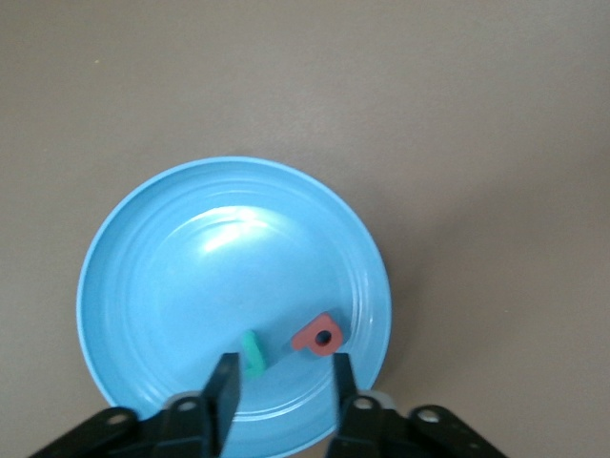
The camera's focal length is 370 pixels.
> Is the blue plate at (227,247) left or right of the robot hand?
left
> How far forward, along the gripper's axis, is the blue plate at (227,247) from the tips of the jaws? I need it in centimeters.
roughly 8.8 cm
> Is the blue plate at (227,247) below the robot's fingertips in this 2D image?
no
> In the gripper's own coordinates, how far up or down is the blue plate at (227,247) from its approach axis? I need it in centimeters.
4.5 cm up
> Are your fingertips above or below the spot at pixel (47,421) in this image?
above
